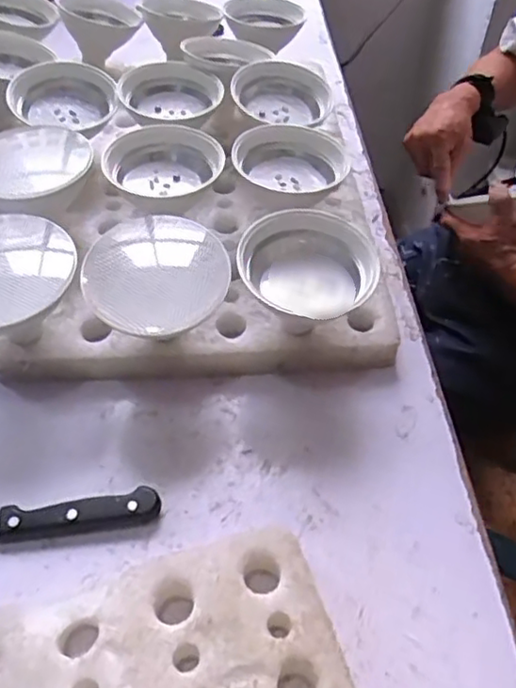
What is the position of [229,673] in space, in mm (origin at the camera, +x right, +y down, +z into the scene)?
(-17, 196, 411)

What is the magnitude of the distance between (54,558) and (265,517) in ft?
0.51

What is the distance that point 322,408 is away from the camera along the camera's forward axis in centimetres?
57.8

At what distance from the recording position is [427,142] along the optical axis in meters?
0.74

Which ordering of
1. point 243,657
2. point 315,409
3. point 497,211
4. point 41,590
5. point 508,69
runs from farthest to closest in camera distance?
1. point 508,69
2. point 497,211
3. point 315,409
4. point 41,590
5. point 243,657

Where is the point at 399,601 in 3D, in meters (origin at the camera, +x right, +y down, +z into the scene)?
(0.101, 0.181, 0.476)

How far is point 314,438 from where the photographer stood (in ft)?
1.83

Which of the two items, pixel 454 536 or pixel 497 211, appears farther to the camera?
pixel 497 211

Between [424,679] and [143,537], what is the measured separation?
21.4 cm

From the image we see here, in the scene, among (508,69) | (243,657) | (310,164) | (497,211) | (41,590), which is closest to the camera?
(243,657)

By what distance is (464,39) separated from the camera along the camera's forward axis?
3.954 ft

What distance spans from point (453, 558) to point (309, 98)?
0.51 metres

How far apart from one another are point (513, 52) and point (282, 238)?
1.737ft

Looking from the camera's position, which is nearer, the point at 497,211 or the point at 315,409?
the point at 315,409

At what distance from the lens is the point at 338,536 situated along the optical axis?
505 mm

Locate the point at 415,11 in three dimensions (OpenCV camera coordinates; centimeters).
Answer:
(28.8, -60.6, 111.4)

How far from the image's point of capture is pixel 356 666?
448mm

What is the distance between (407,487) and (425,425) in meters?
0.06

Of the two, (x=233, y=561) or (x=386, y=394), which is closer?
(x=233, y=561)

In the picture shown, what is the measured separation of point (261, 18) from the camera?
868mm

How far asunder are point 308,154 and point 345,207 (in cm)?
7.8

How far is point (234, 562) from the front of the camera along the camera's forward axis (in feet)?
1.50

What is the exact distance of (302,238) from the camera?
1.820 ft
